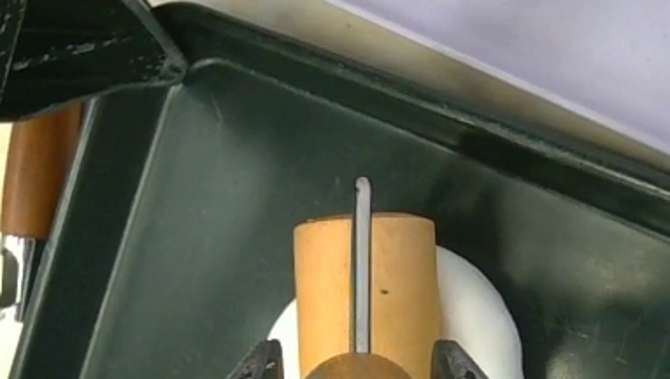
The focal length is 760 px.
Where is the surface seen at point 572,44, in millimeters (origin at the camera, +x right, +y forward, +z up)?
(72, 227, 43)

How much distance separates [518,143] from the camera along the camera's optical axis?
21.2cm

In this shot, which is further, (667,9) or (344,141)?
(344,141)

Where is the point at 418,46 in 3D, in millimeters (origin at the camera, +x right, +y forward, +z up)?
(28, 256, 47)

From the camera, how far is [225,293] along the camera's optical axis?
0.289 metres

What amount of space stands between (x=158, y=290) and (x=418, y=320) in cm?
14.5

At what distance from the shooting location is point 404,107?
237 millimetres

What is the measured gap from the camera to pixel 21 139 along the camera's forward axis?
31.7cm

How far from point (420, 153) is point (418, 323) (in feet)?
0.246

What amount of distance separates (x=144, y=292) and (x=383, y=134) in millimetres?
122

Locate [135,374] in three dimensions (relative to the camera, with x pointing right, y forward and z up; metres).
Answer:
(-0.081, 0.310, -0.076)

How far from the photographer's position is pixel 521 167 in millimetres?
228

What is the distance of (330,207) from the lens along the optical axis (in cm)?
26.8

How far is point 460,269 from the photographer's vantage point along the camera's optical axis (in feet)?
0.715

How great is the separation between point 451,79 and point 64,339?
0.190 meters

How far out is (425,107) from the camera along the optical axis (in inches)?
8.95

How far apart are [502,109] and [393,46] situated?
1.78 inches

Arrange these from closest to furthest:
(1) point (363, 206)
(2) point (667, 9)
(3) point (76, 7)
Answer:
(1) point (363, 206) → (2) point (667, 9) → (3) point (76, 7)

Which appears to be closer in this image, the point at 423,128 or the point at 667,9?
the point at 667,9

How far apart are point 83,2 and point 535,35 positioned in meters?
0.139

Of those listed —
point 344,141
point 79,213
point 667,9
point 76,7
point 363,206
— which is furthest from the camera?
point 79,213

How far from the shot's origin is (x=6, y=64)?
0.227 m

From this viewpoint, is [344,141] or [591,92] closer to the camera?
[591,92]
